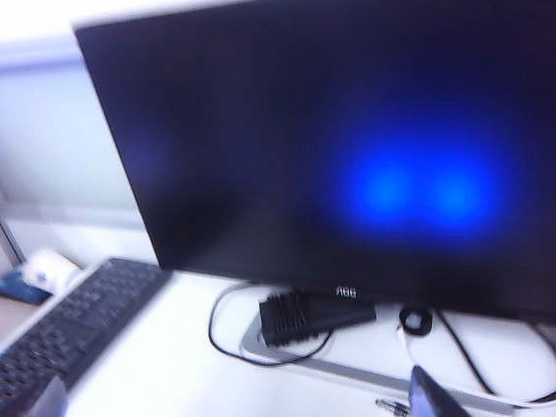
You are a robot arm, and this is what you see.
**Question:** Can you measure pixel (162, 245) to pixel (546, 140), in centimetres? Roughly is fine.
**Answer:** 46

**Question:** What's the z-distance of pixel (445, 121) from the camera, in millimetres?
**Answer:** 366

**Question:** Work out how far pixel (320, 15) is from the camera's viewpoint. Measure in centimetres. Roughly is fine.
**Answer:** 36

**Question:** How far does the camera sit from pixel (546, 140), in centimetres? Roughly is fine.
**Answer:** 34

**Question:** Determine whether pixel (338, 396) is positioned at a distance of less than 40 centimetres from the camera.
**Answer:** No.

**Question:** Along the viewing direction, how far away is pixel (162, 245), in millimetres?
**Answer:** 604

